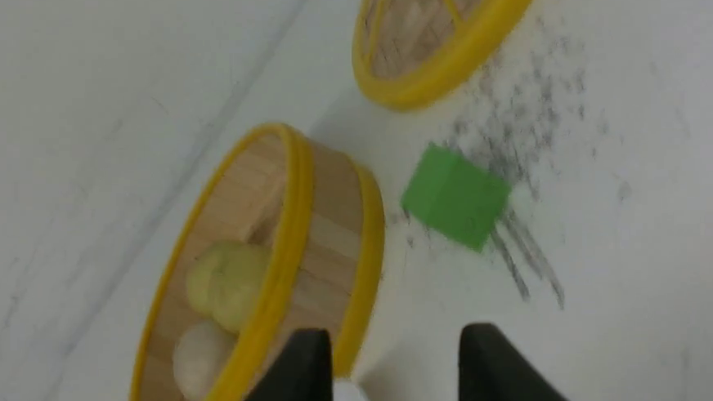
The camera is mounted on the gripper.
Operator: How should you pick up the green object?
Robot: Line your two fingers up with opposite sides of the green block, then close them gently and lift it straight up.
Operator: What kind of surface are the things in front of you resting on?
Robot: They are resting on a plain, pale grey or white surface with some dark marks on it.
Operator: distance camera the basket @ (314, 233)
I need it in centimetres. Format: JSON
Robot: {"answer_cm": 42.7}
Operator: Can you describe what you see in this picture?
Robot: A blurry, tilted view shows a green block on a pale surface between two yellow-rimmed, tan containers, one of them holding rounded yellowish and pale items, with two dark gripper fingers at the bottom edge.
